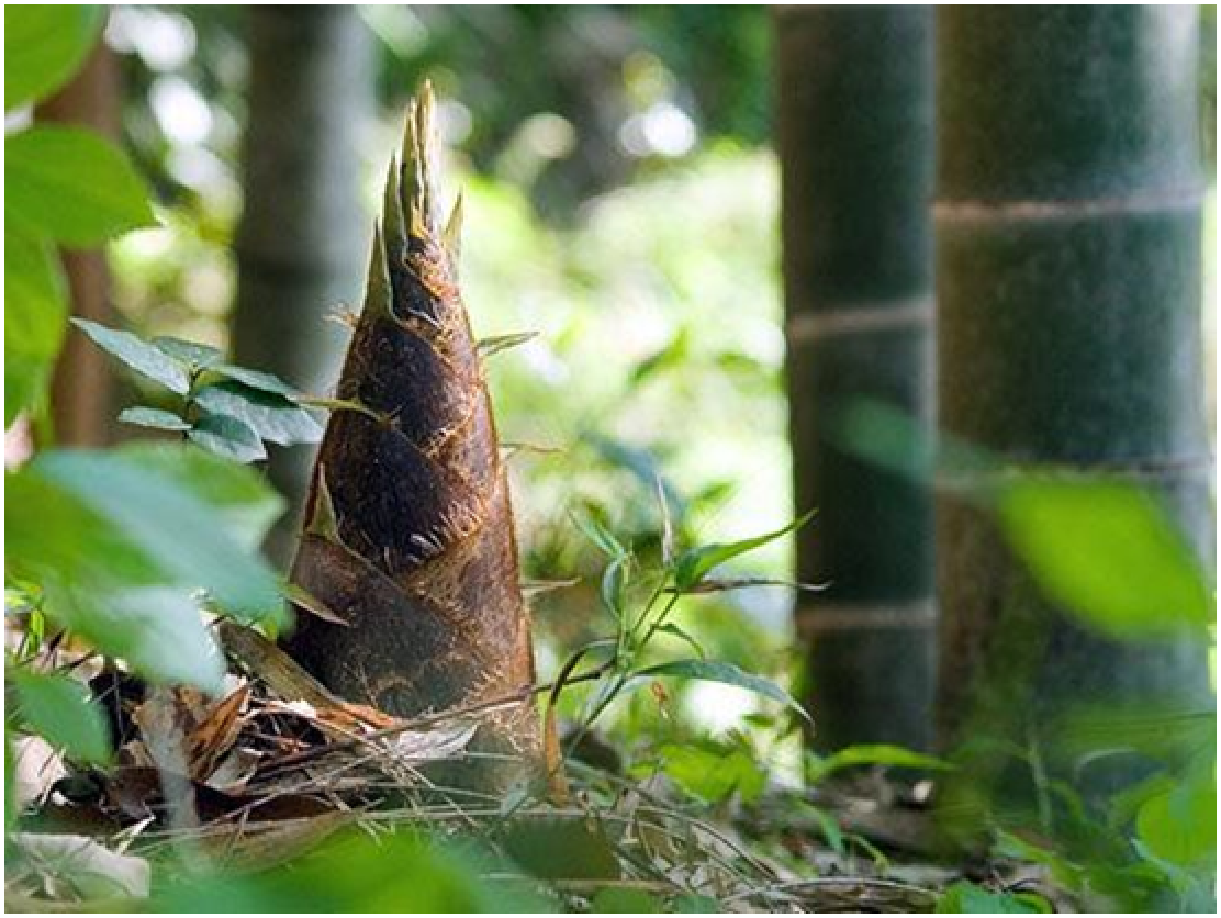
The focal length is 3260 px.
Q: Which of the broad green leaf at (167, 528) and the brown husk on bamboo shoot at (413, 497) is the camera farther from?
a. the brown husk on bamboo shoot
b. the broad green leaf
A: a
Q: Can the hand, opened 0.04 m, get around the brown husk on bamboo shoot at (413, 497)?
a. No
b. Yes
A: a
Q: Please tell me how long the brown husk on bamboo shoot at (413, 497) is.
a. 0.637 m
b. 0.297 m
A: b
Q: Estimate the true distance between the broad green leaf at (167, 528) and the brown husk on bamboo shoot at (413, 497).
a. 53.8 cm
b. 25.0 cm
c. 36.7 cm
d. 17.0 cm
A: a
